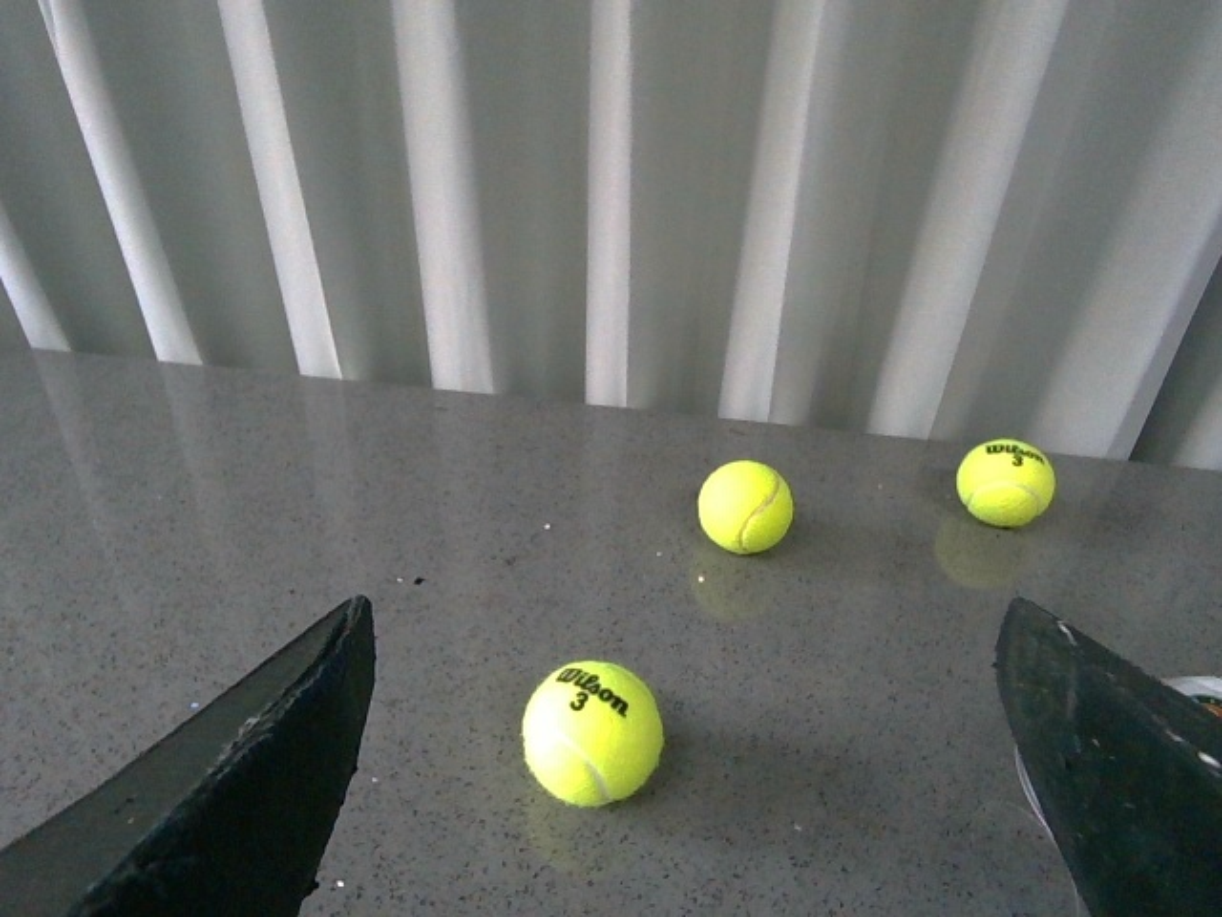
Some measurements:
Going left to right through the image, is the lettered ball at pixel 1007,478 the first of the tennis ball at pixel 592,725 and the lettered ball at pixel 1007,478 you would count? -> No.
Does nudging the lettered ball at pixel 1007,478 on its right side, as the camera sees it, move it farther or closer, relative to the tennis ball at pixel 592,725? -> Closer.
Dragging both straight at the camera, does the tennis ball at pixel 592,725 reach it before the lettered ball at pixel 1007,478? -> Yes.
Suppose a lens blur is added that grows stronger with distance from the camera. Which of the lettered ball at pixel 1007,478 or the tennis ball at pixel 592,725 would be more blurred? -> The lettered ball.
